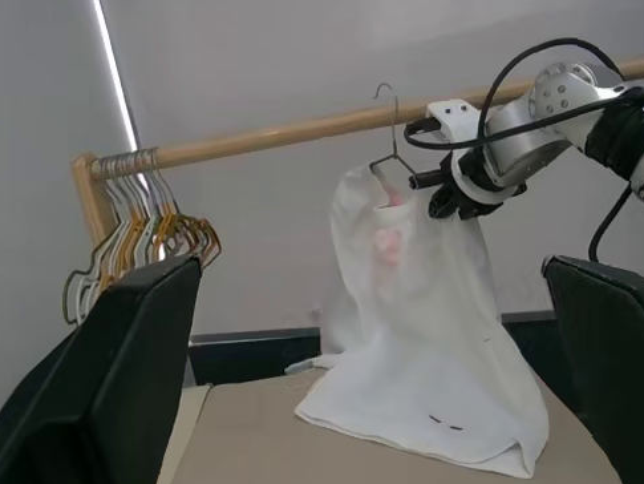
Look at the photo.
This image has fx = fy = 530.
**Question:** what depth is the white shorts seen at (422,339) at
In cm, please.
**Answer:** approx. 60.4 centimetres

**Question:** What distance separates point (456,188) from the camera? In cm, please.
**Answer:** approx. 49.4 centimetres

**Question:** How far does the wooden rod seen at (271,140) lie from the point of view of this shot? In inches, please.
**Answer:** approx. 26.1 inches

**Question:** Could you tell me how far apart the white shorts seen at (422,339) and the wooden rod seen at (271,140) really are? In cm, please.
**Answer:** approx. 30.6 centimetres

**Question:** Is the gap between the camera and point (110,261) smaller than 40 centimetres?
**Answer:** no

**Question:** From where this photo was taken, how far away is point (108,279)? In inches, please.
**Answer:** approx. 25.1 inches

